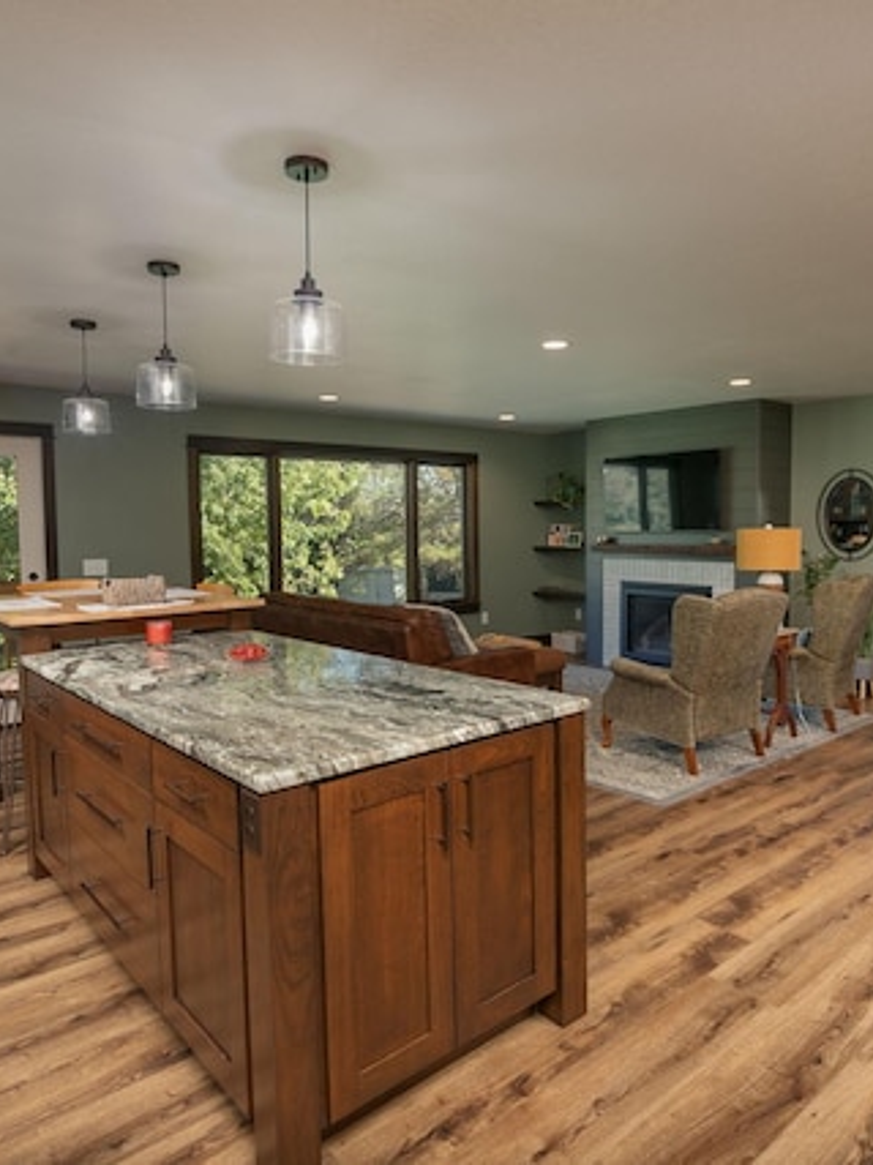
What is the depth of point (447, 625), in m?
4.18
